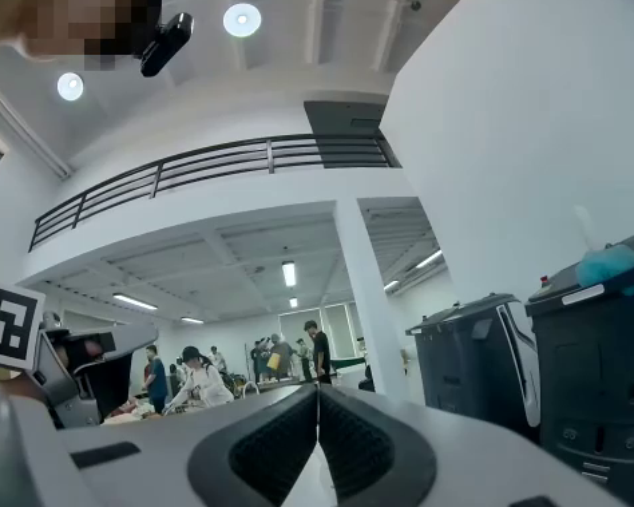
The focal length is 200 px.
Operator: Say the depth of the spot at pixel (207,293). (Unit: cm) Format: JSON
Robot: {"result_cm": 433}
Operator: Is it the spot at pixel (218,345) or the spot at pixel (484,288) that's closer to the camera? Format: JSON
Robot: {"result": "spot at pixel (484,288)"}
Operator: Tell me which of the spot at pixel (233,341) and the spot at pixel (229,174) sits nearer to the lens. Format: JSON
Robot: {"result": "spot at pixel (229,174)"}
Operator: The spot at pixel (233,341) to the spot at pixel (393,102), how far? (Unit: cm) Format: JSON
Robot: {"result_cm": 661}
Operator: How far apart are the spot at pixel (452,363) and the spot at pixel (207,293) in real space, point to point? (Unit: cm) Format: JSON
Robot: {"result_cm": 479}
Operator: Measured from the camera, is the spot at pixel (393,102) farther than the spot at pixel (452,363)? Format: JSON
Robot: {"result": true}
